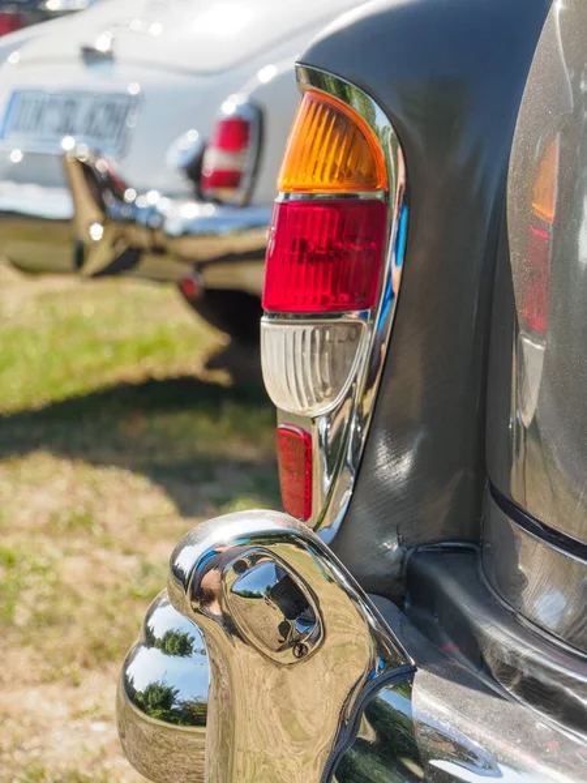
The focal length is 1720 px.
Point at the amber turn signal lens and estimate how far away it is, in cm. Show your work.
Location: (330, 150)
Edges: (294, 122), (384, 188)
Size in the image = sqrt((384 - 294)**2 + (188 - 122)**2) = 112 px
True size ~ 7.4 cm
Distance from the camera = focal length * true size / size in the image = 1720 * 7.4 / 112 = 113.6 cm
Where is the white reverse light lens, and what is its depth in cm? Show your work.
Location: (309, 363)
Edges: (266, 388), (363, 329)
Size in the image = sqrt((363 - 266)**2 + (388 - 329)**2) = 114 px
True size ~ 7.7 cm
Distance from the camera = focal length * true size / size in the image = 1720 * 7.7 / 114 = 116.2 cm
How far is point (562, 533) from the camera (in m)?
1.037
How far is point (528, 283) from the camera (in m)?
1.051
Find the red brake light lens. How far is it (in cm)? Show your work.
Location: (325, 256)
Edges: (264, 300), (386, 210)
Size in the image = sqrt((386 - 264)**2 + (300 - 210)**2) = 152 px
True size ~ 10.2 cm
Distance from the camera = focal length * true size / size in the image = 1720 * 10.2 / 152 = 115.4 cm
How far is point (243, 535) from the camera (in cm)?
100.9
